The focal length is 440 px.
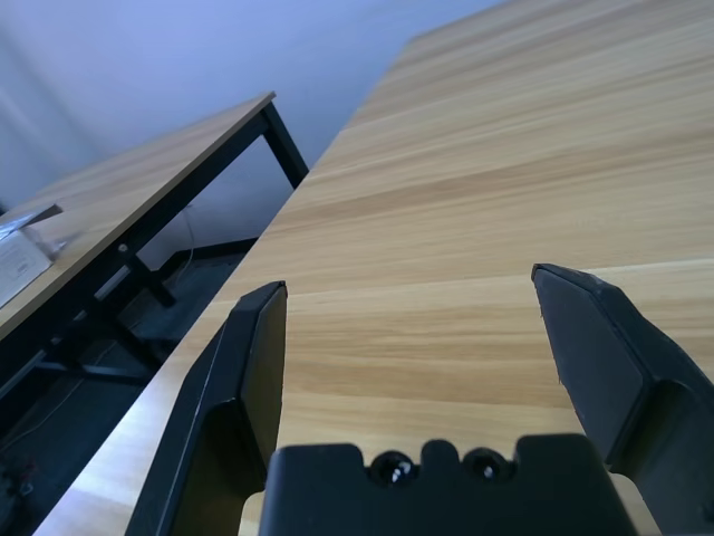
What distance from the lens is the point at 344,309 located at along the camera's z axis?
0.261 metres

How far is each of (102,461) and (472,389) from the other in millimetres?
215

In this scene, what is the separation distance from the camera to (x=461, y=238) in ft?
0.871

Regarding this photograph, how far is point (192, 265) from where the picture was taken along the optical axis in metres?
2.326

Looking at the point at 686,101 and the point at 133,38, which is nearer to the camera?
the point at 686,101

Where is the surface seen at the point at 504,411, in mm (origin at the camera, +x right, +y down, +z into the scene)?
(55, 54, 166)

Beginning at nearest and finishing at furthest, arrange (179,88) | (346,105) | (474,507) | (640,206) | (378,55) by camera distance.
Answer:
(474,507), (640,206), (378,55), (346,105), (179,88)

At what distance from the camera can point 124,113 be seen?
171.8cm

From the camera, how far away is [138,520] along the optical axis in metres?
0.061

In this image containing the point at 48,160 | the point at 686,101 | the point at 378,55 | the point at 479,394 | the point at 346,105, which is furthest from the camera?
the point at 48,160

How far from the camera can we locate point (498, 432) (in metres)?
0.160

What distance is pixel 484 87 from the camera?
45.4 centimetres

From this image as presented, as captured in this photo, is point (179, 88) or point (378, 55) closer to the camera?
point (378, 55)

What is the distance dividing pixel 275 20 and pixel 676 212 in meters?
1.295

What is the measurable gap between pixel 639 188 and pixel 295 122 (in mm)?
1346

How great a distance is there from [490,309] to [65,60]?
2.020 meters

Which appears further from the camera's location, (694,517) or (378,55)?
(378,55)

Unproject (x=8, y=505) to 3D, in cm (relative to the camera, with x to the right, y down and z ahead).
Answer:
(-115.9, 78.9, 144.5)

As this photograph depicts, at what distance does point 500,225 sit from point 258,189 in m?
1.612

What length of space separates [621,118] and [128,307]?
2.415 meters

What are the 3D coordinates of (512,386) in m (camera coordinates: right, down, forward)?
(0.061, 0.047, 0.172)

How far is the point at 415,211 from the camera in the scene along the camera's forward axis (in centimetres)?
31.6

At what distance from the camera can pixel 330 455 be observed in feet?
0.207
